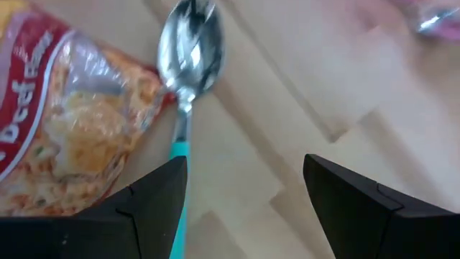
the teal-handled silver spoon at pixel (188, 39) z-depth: 5 inches
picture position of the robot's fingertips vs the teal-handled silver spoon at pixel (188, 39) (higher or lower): lower
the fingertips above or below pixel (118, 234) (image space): above
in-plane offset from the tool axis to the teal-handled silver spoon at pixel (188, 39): left: 1 inch; up: 2 inches
